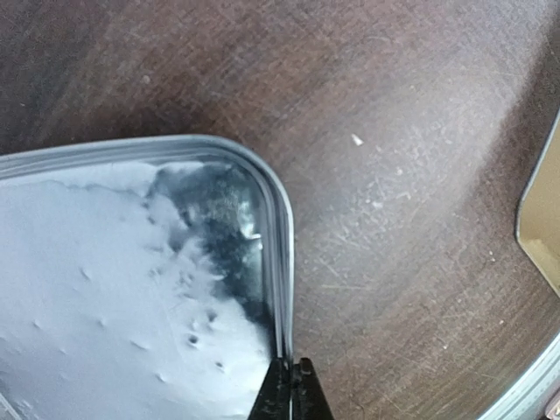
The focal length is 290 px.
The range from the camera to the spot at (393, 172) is 3.9 inches.
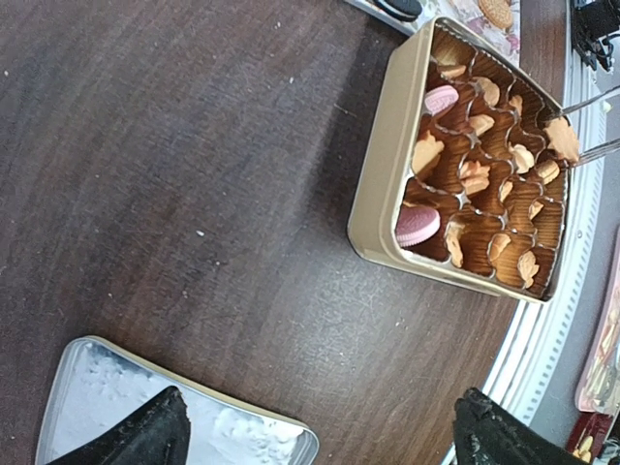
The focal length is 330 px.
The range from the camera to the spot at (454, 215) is 7.7 inches.
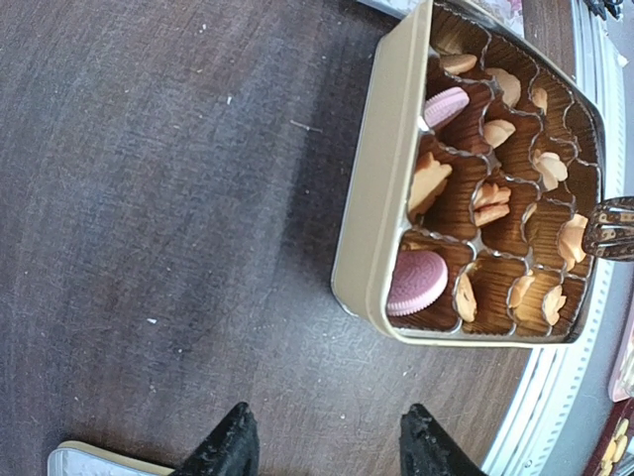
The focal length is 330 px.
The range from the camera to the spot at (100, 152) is 5.4 inches.
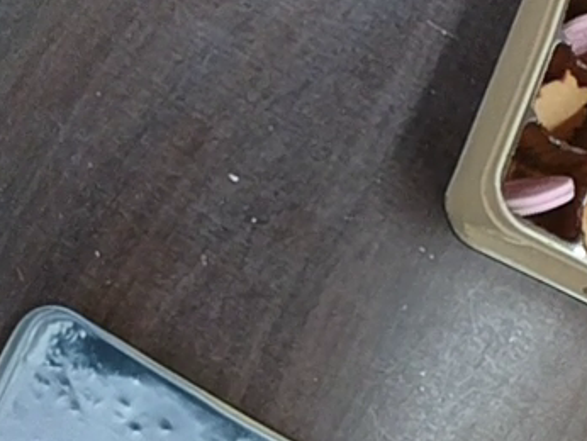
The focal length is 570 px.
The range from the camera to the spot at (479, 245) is 10.2 inches.
